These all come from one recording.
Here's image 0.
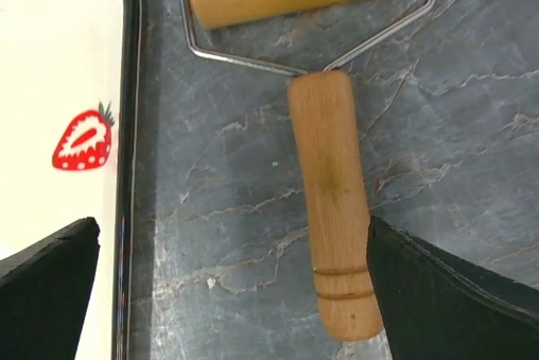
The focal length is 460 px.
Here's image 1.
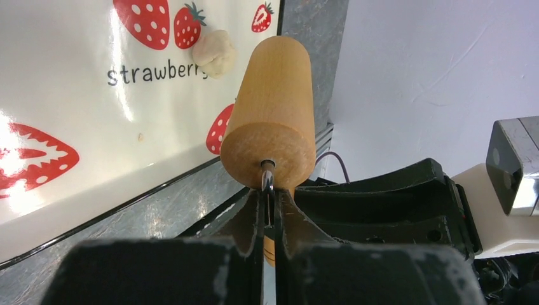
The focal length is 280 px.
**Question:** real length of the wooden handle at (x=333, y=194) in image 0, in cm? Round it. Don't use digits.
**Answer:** eleven centimetres

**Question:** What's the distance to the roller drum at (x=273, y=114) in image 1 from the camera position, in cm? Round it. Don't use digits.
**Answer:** twelve centimetres

